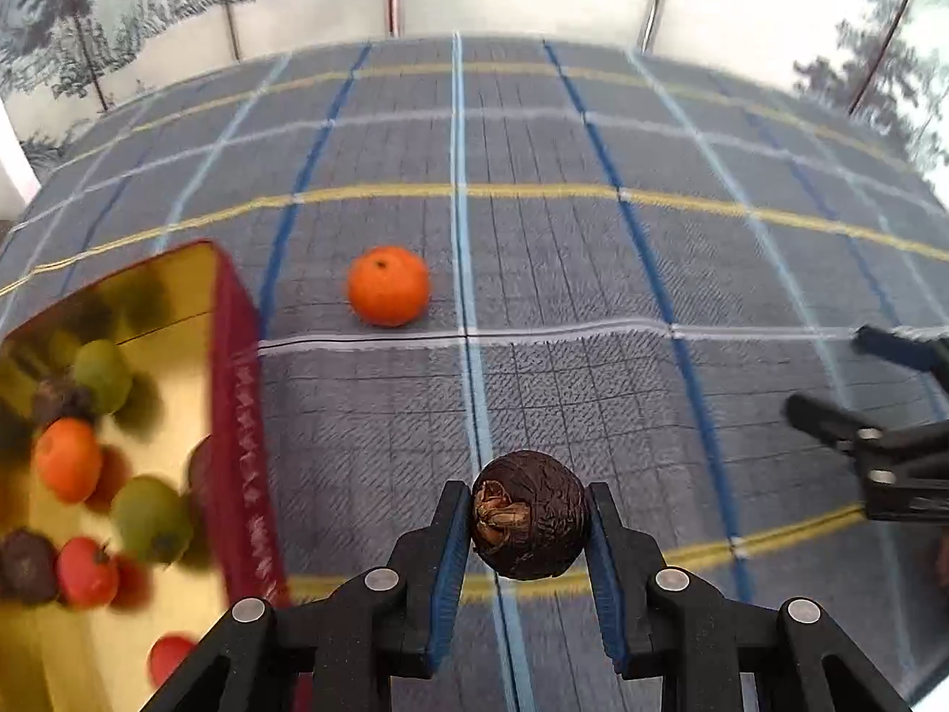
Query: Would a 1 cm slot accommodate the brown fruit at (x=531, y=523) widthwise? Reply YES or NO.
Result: NO
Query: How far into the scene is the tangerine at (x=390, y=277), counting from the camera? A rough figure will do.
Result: ~18 cm
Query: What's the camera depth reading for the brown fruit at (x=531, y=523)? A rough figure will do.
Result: ~10 cm
